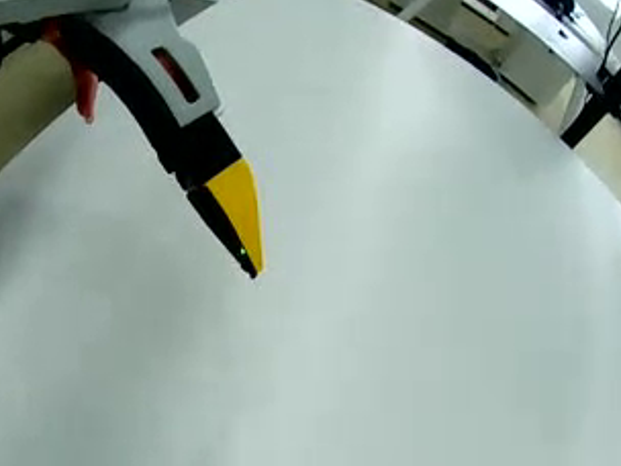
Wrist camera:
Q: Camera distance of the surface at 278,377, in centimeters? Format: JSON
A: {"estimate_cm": 22.7}
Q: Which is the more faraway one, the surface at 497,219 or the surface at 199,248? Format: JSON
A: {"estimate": "surface at 497,219"}
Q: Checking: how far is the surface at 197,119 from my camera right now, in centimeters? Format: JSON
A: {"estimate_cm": 15.7}
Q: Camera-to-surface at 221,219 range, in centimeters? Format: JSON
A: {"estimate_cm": 16.6}
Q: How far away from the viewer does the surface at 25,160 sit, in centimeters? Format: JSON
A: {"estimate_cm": 24.3}
